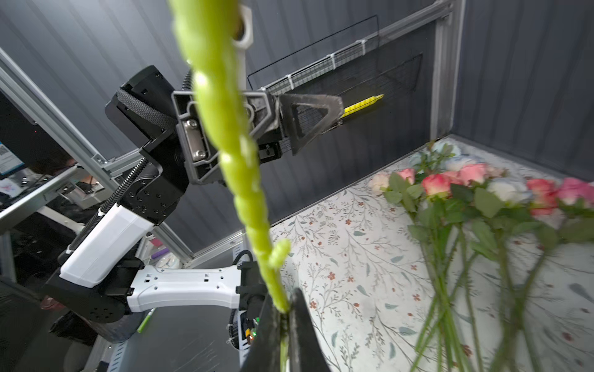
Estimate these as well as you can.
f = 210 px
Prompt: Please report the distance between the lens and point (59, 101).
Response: 0.454 m.

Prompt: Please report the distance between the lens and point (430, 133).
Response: 0.800 m.

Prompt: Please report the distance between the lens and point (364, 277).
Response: 0.486 m.

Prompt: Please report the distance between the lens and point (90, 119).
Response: 0.484 m.

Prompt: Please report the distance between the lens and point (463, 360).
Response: 0.337 m.

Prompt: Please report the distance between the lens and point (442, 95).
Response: 0.710 m.

